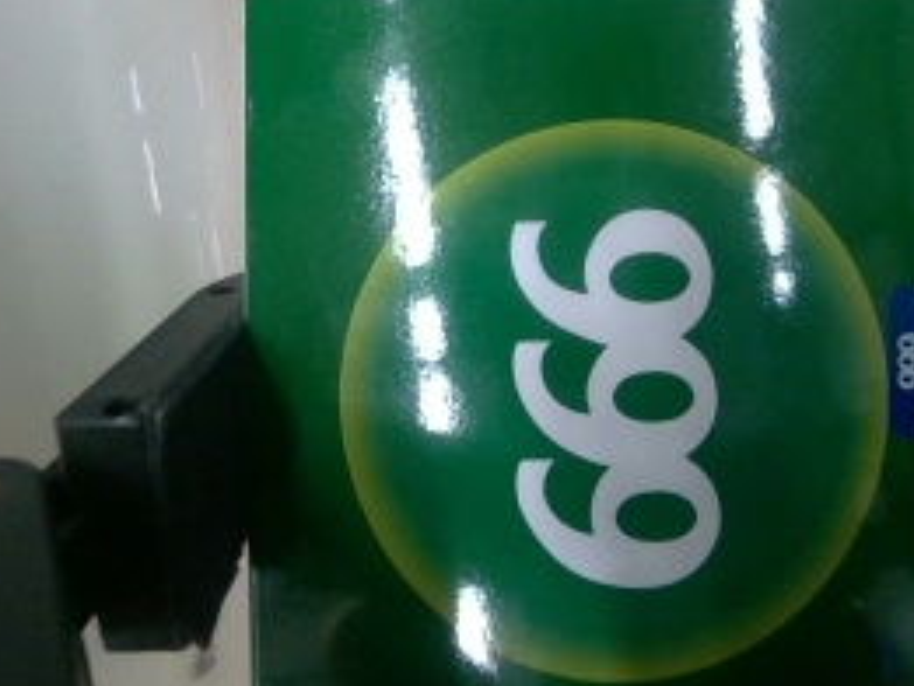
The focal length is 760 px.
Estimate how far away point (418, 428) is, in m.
0.077
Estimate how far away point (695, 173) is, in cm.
7.5
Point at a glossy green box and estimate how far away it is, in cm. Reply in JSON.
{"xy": [607, 183], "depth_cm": 7.5}
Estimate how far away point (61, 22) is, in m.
0.196
